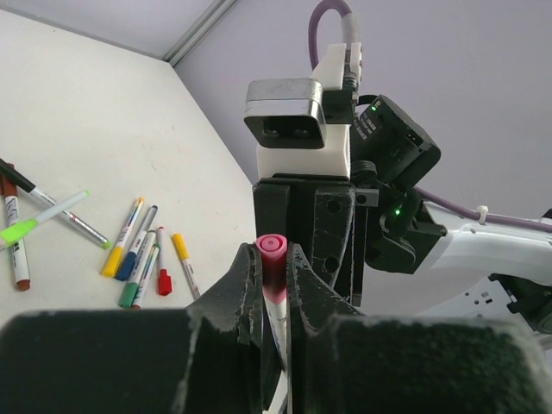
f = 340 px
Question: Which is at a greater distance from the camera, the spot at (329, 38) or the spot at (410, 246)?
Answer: The spot at (329, 38)

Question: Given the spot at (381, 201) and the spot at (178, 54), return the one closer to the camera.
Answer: The spot at (381, 201)

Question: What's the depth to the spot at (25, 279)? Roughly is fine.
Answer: 305 mm

